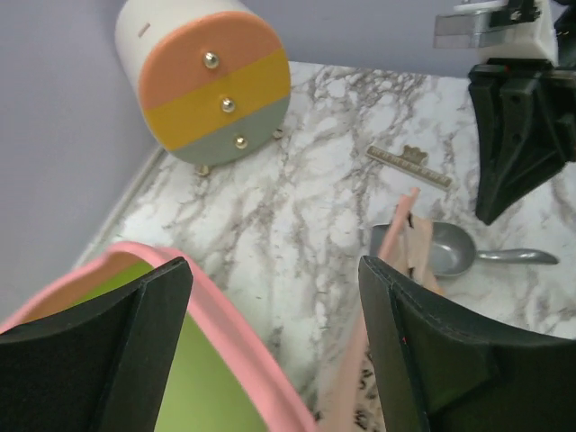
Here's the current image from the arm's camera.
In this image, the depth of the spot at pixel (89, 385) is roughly 7.3 cm.
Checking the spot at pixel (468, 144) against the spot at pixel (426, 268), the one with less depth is the spot at pixel (426, 268).
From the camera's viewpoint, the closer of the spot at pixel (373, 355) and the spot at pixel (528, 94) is the spot at pixel (373, 355).
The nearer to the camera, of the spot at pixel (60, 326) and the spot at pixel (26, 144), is the spot at pixel (60, 326).
